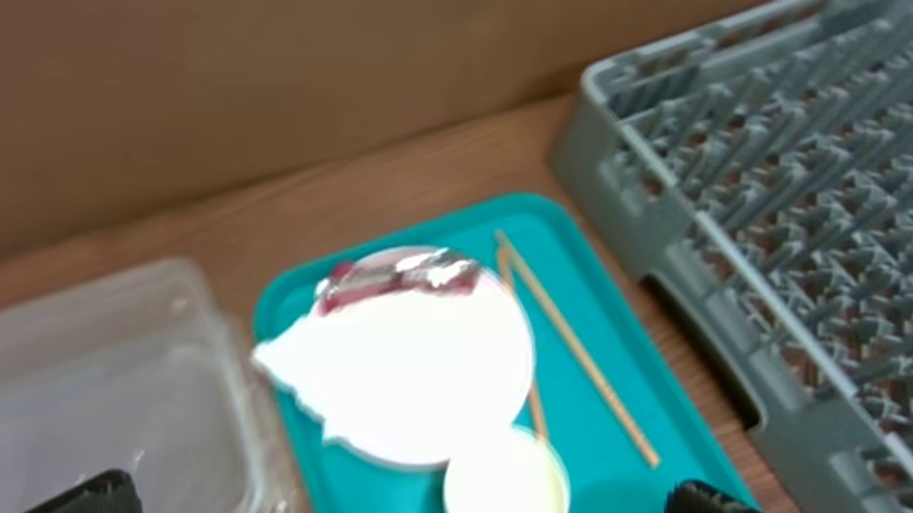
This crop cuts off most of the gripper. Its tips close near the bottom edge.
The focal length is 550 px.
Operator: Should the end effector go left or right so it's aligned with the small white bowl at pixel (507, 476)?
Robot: right
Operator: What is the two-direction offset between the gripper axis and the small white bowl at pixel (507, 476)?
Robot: right: 6.5 centimetres and down: 17.8 centimetres
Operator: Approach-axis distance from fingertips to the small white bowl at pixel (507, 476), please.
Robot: 19.5 centimetres
